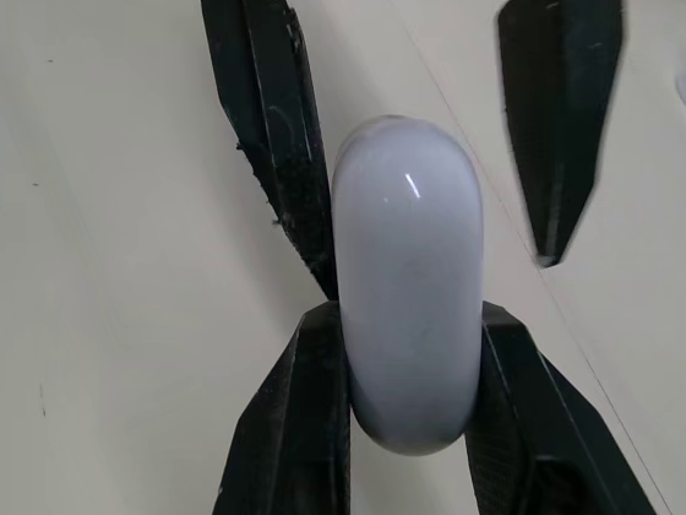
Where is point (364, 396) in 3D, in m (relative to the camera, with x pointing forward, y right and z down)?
(0.071, 0.003, 0.020)

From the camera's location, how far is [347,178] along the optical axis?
6.7 centimetres

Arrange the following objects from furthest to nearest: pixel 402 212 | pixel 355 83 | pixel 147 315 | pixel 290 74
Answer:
pixel 355 83, pixel 147 315, pixel 290 74, pixel 402 212

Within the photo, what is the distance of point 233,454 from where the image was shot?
6.2 centimetres

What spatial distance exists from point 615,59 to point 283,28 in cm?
6.3

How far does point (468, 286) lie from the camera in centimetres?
6.7

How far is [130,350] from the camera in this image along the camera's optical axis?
0.583ft

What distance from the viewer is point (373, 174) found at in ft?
0.214

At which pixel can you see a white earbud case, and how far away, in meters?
(409, 286), 0.064 meters

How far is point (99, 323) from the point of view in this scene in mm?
178

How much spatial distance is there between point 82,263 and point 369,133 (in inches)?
6.07

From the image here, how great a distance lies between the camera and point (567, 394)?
0.209 feet

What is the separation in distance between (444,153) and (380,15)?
27.5 cm

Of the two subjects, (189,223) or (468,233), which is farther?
(189,223)

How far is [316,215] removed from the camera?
0.091 m

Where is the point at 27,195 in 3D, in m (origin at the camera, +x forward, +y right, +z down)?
(0.186, -0.120, -0.024)

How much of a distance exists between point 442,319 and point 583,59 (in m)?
0.059

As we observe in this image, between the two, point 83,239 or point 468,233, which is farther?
point 83,239
